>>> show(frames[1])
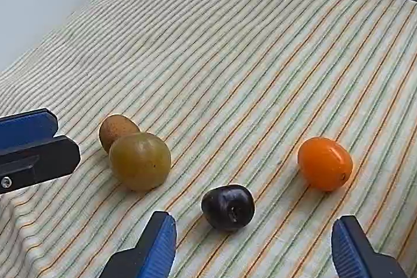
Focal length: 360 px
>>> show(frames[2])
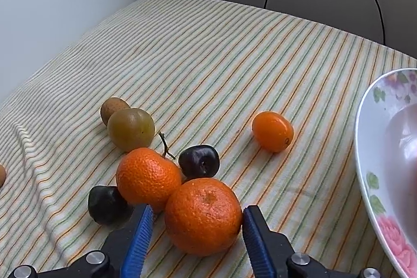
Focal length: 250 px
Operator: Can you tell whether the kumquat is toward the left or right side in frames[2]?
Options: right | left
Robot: right
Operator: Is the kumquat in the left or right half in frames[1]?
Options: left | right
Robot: right
